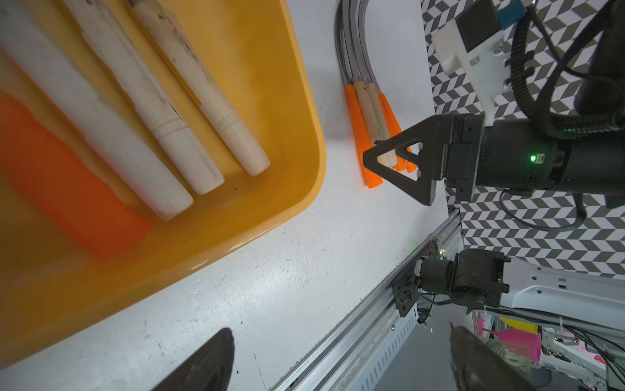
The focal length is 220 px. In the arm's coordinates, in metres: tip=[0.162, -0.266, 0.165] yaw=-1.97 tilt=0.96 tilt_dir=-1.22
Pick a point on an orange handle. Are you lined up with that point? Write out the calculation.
Orange handle: pixel (88, 215)
Spot straight below the gripper: (210, 280)
Gap right in the picture ≈ -0.077 m
Gap up in the picture ≈ 0.049 m
Picture right, in the arm's axes = (cos(yaw), sin(yaw)) = (cos(-1.97), sin(-1.97)) = (-0.389, -0.921)
Picture up, in the arm's axes = (-sin(yaw), cos(yaw)) = (0.921, -0.389)
Move = gap right × picture right + gap up × picture up = -0.077 × (-0.389, -0.921) + 0.049 × (0.921, -0.389) = (0.075, 0.052) m
New position = tip + move = (0.162, -0.266) + (0.075, 0.052) = (0.237, -0.214) m
Distance to move = √(0.075² + 0.052²) = 0.091 m
Lined up (within 0.02 m)? 0.091 ≥ 0.02, so no
